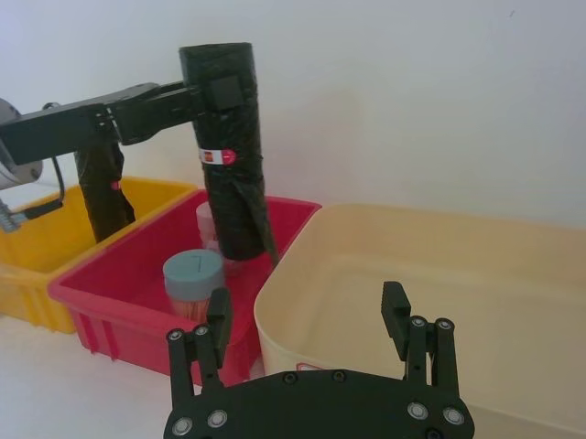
camera-to-bag at (229, 165) distance:
0.254 meters
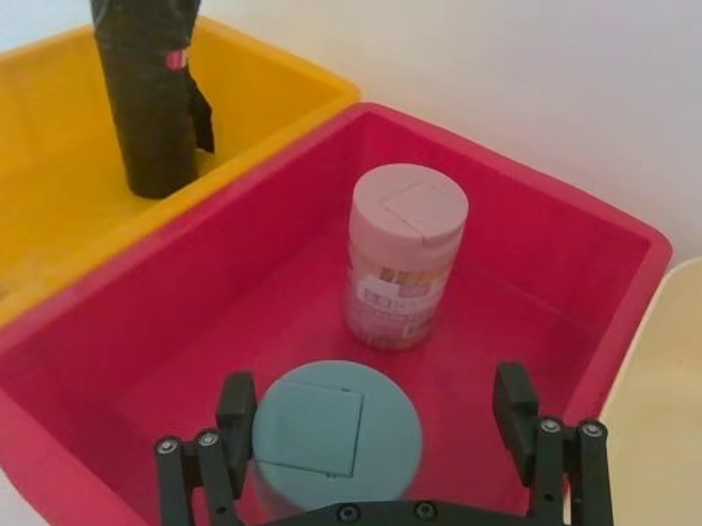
camera-to-pixel (423, 45) distance:
0.362 meters
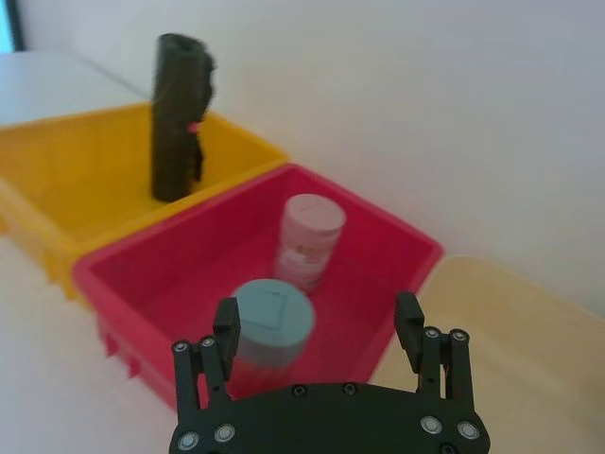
camera-to-adjoining yellow bin at (76, 161) distance:
0.373 meters
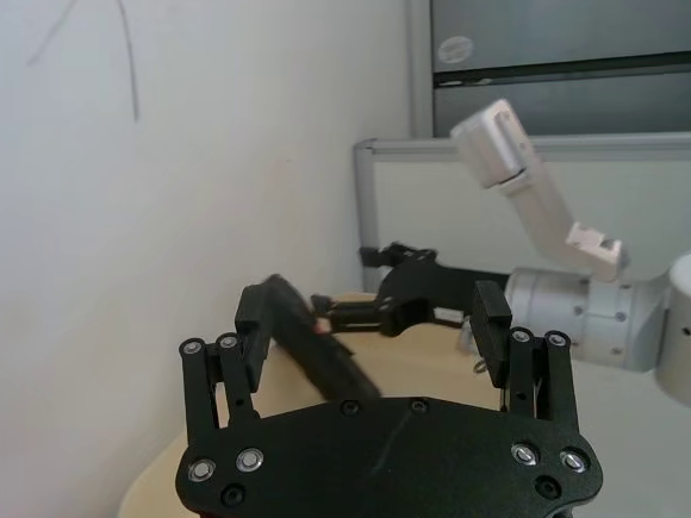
camera-to-pixel (56, 395) distance:
0.344 meters
